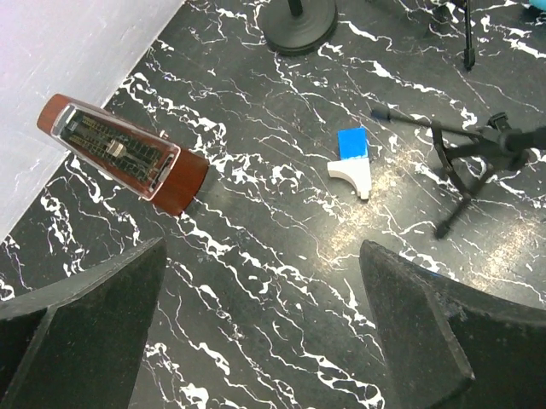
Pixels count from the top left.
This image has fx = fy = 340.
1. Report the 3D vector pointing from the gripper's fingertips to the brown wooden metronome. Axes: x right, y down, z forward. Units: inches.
(-5.6, -2.8, 9.9)
